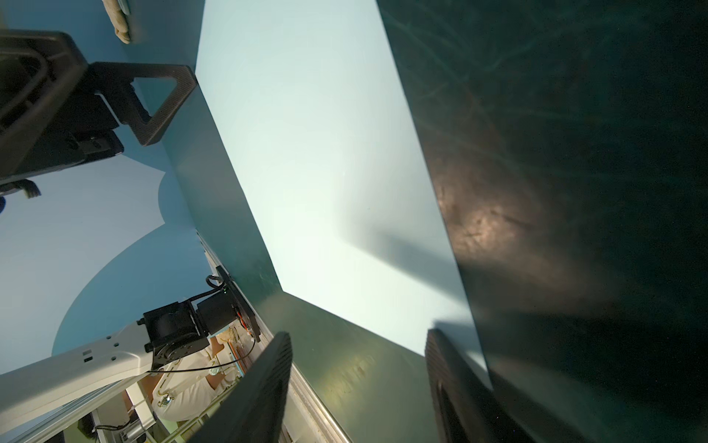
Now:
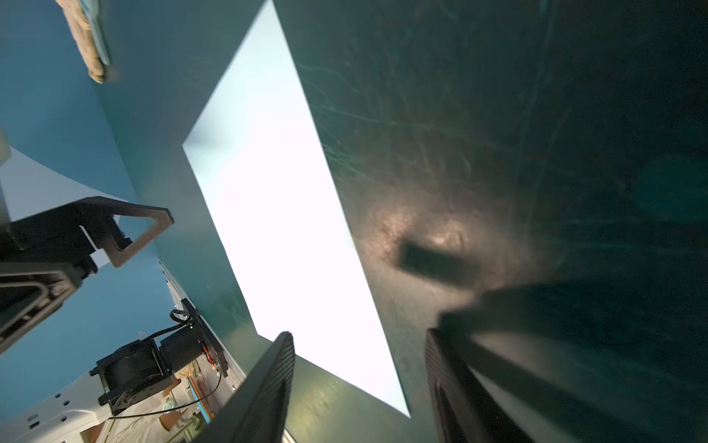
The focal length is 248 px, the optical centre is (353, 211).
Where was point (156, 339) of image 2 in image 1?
[193, 302]
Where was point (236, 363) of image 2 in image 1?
[267, 328]
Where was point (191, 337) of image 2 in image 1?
[225, 302]
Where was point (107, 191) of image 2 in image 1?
[145, 162]
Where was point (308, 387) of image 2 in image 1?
[342, 353]
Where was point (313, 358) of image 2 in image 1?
[345, 314]
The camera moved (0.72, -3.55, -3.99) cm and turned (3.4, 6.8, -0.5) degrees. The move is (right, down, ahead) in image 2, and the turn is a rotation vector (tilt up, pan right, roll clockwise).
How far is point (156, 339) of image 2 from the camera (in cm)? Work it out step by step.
Same point in image 1: (193, 302)
Lens distortion: small, but non-square pixels can throw off triangulation
Depth ≈ 47.9 cm
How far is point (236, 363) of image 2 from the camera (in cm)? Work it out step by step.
Same point in image 1: (267, 328)
Lens distortion: small, but non-square pixels can throw off triangulation
Depth ≈ 37.9 cm
